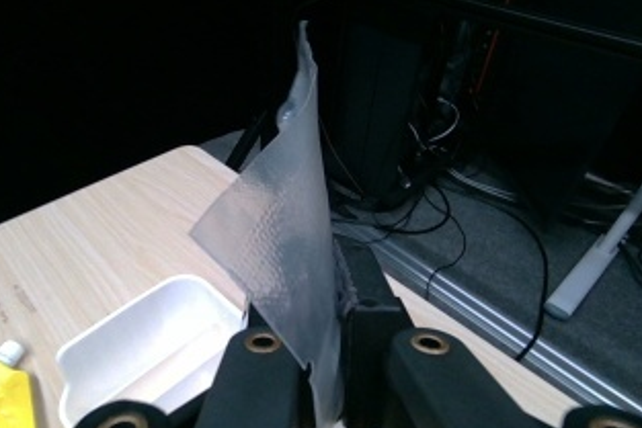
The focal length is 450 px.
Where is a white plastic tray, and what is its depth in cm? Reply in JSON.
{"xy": [142, 357], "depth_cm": 38.2}
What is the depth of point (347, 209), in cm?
161.7
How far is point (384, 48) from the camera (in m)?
1.263
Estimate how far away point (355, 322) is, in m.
0.077
